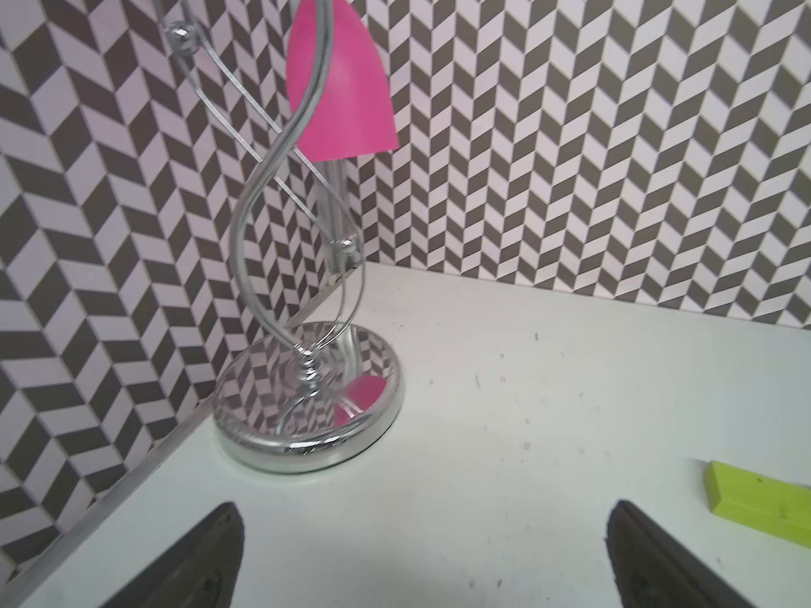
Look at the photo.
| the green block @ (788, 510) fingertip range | 0.254 m |
